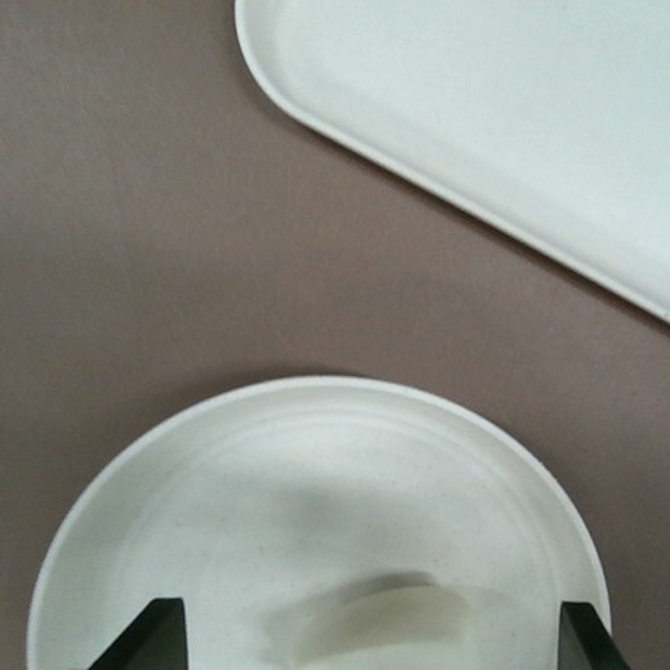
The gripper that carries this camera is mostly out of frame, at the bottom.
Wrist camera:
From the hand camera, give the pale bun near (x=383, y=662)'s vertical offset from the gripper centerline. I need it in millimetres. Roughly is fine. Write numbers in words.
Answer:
down: forty-three millimetres
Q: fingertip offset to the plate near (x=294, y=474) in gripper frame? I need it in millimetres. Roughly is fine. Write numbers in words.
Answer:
left: thirty-two millimetres, up: thirty millimetres, forward: sixty-five millimetres
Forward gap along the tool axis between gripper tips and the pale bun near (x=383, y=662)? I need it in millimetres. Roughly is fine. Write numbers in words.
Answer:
sixty-nine millimetres
